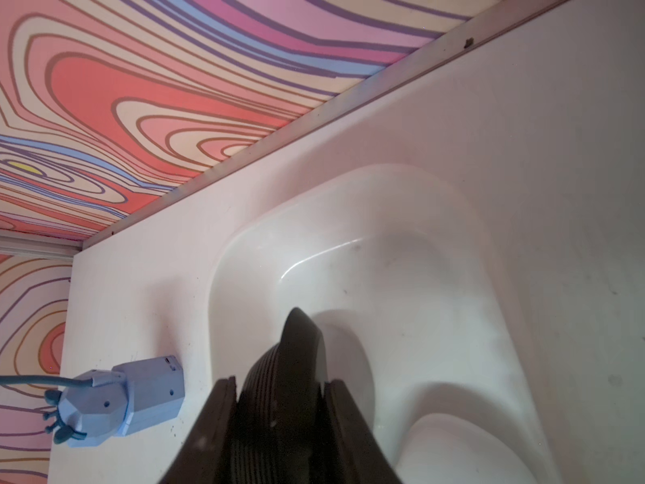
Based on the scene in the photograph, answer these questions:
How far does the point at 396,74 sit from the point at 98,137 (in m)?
0.30

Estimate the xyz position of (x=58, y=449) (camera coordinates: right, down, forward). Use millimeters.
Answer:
(-420, 310, 376)

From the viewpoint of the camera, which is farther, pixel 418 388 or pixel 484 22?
pixel 484 22

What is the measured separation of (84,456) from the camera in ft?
1.11

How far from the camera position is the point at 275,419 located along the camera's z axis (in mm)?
70

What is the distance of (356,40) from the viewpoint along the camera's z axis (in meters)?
0.21

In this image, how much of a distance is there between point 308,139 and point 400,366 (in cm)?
18.8

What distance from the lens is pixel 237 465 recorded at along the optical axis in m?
0.06

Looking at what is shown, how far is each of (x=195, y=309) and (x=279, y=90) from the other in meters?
0.23

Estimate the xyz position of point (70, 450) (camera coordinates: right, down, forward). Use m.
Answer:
(-0.380, 0.295, 0.360)

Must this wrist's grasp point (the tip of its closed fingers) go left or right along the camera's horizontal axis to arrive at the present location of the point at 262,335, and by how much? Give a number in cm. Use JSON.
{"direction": "left", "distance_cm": 4.0}

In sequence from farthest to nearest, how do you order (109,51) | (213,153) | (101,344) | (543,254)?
(101,344), (213,153), (109,51), (543,254)

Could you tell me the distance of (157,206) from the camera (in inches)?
14.79

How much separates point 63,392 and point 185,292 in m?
0.13

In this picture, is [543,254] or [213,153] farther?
[213,153]

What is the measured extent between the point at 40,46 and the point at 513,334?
1.180ft

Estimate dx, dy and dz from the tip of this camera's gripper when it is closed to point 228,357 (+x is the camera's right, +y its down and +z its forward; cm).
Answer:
(-5.9, 3.1, 10.4)

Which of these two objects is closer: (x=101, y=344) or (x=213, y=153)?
(x=213, y=153)

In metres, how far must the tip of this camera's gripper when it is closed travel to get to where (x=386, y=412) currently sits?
0.11

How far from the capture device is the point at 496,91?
0.611 ft

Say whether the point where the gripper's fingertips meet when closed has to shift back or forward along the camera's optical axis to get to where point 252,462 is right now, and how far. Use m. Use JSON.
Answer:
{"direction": "back", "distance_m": 0.027}

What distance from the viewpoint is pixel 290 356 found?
86mm

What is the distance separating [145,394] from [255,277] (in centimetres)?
15.7

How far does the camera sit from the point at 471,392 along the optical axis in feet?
0.54

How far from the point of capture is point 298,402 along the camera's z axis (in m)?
0.08

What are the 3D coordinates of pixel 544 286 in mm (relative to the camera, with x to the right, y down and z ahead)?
(113, 22, 158)

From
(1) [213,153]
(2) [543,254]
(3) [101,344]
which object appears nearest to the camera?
(2) [543,254]
